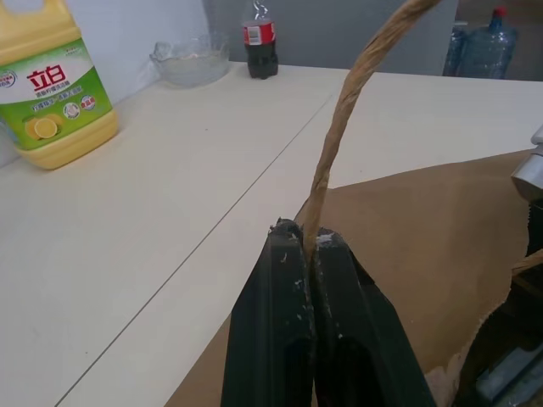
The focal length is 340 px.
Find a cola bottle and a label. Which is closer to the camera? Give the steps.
Cola bottle: pixel (259, 27), depth ≈ 58.3 cm
Label: pixel (53, 95), depth ≈ 43.7 cm
Comparison: 43.7 < 58.3
Answer: label
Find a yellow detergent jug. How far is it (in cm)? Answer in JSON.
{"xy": [57, 114], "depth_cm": 44.7}
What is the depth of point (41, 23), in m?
0.413
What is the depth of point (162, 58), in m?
0.683
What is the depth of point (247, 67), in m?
0.703
